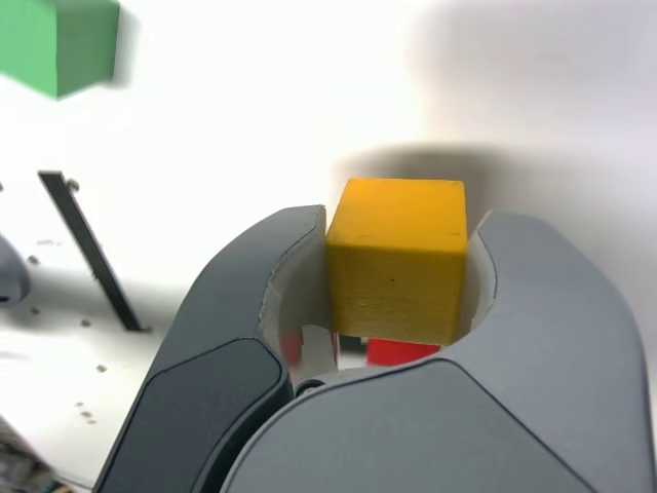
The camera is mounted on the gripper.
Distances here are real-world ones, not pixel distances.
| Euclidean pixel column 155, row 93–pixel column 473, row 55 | 16 centimeters |
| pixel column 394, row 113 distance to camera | 19 centimeters |
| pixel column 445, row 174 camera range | 20 centimeters |
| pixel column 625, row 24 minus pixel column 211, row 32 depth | -3 centimeters |
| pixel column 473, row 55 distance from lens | 17 centimeters |
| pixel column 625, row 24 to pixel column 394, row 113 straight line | 9 centimeters |
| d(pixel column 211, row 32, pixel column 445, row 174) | 13 centimeters |
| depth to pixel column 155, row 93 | 21 centimeters |
